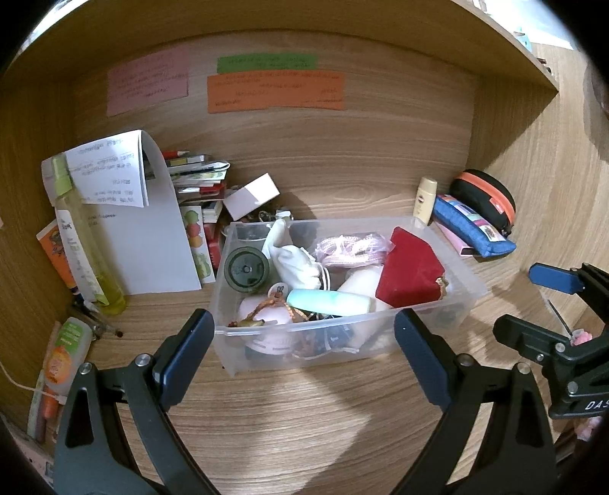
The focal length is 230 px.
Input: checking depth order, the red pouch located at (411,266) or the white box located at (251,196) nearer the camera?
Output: the red pouch
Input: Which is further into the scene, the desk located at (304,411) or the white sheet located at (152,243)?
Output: The white sheet, by depth.
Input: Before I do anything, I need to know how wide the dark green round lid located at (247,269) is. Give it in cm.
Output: That'd be about 4.1cm.
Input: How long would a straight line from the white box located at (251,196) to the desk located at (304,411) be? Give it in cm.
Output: Approximately 25.7cm.
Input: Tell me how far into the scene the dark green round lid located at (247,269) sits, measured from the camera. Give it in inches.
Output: Maybe 7.9in.
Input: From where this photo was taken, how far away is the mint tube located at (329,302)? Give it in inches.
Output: 7.4in from the camera.
